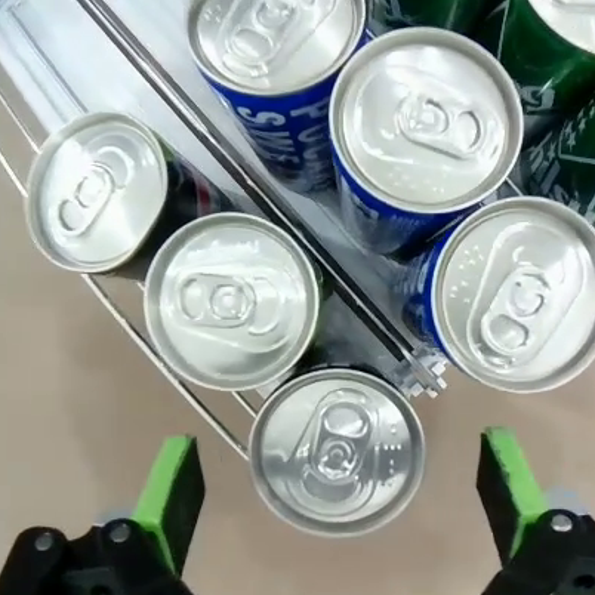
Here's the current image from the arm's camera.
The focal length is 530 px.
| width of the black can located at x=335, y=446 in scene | 5.2 centimeters. |
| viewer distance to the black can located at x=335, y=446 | 15.2 centimeters. |
